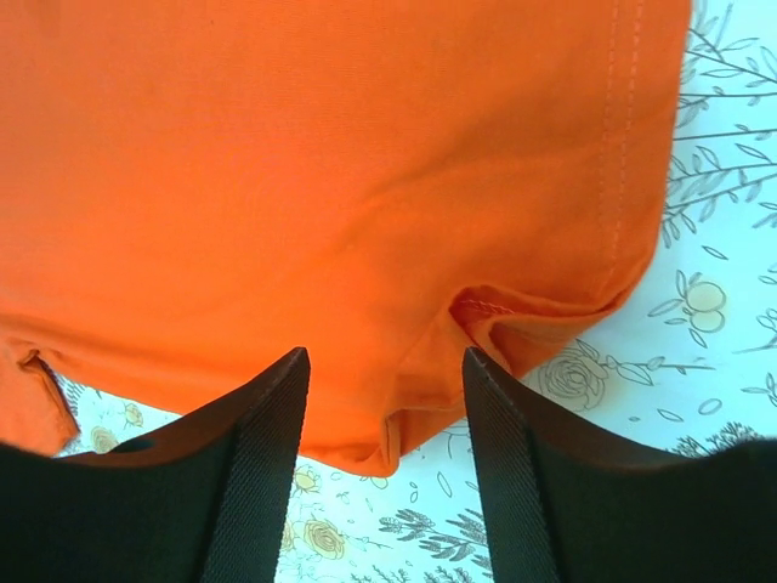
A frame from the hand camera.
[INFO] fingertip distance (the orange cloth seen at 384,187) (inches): 2.7
